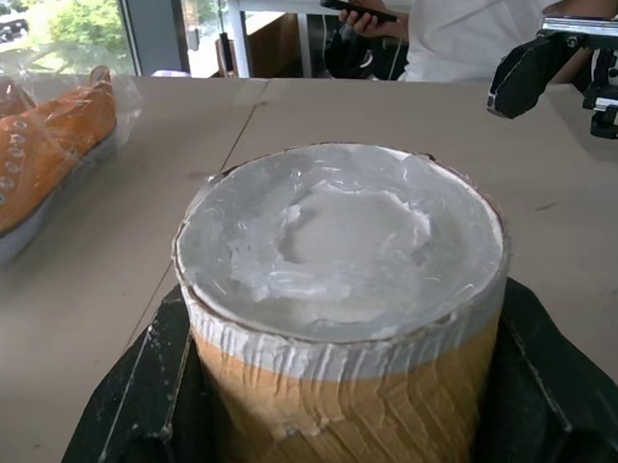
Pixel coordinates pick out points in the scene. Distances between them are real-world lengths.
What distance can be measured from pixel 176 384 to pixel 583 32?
0.227 m

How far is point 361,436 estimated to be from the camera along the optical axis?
0.196ft

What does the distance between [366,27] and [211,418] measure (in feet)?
3.713

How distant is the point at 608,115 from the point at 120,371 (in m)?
0.229

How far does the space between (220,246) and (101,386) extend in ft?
0.082

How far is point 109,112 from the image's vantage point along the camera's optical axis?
1.508ft

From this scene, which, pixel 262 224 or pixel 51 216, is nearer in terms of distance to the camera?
pixel 262 224

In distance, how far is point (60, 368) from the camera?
0.265m

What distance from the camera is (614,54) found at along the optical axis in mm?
208

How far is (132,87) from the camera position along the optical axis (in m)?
0.479

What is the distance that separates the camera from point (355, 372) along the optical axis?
56 mm

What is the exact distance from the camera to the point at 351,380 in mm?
56

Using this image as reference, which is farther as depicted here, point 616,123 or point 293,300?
point 616,123

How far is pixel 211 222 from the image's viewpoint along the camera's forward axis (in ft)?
0.242

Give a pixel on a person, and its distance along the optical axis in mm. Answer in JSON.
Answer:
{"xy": [482, 10], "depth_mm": 932}

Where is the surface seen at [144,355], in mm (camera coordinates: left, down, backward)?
(24, 18, -67)

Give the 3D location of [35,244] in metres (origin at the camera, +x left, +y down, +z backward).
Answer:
(0.213, 0.010, -0.363)

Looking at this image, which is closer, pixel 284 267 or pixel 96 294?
pixel 284 267
